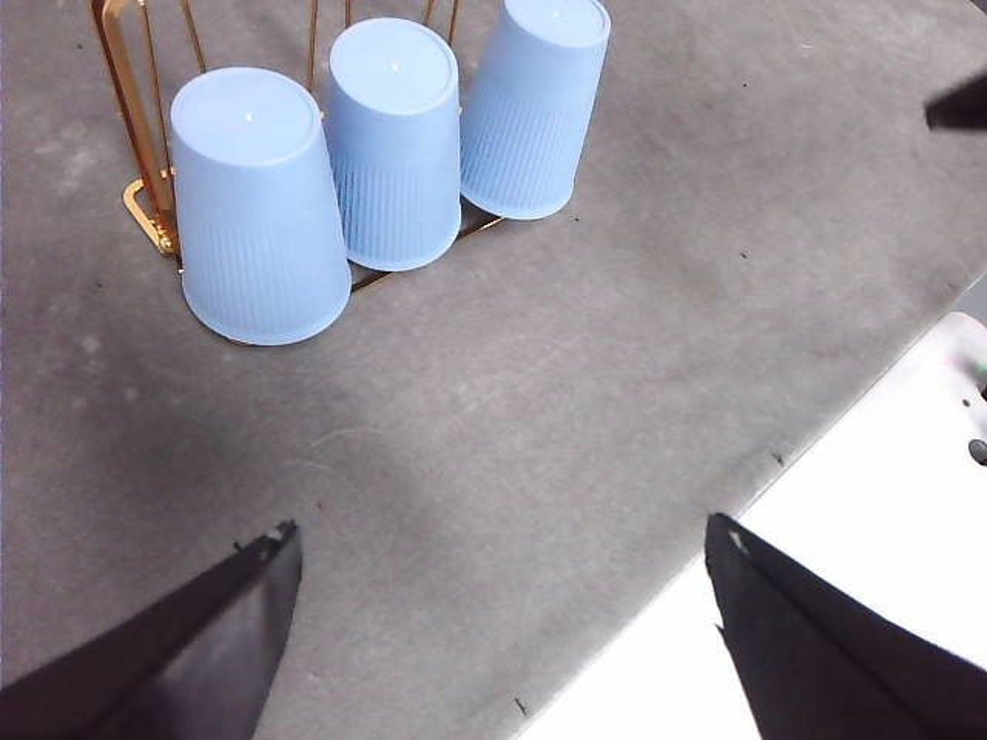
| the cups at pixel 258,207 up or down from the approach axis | up |
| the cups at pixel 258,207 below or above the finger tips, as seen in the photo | above |
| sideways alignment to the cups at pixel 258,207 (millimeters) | left 100 |
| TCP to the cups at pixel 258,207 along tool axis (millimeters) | 181 |
